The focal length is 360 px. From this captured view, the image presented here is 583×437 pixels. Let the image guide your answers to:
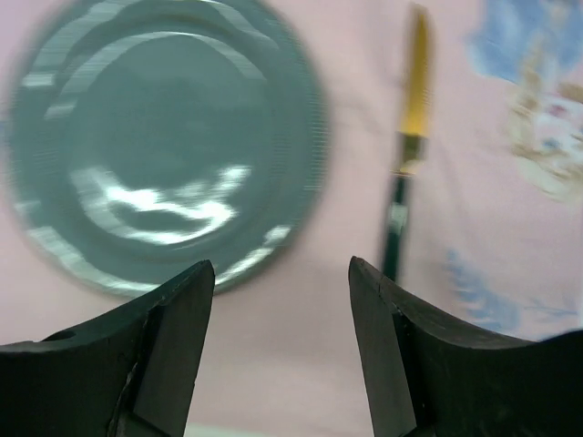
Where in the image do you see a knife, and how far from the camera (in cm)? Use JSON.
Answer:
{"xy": [410, 137], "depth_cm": 22.6}

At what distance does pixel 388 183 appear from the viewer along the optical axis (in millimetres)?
228

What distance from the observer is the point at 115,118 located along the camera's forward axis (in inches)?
9.31

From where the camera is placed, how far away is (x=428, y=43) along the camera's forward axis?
222 mm

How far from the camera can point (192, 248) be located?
235 mm

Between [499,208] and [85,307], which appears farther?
[85,307]

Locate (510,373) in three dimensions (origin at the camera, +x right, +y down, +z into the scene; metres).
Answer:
(0.027, 0.019, 0.045)

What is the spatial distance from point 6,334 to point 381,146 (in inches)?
11.47

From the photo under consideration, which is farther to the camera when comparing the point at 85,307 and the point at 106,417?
the point at 85,307

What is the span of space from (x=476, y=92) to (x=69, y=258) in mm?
288

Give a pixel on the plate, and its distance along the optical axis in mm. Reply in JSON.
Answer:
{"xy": [164, 146], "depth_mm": 235}

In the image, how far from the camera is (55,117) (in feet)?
0.78

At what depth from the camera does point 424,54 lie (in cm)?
22.3

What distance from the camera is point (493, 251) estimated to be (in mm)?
225

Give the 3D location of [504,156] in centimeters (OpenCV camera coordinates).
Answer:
(13.1, -4.1, 22.2)

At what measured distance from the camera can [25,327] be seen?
25.3cm

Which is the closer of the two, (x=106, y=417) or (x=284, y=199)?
(x=106, y=417)

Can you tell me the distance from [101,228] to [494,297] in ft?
0.85

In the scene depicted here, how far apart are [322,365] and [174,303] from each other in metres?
0.16
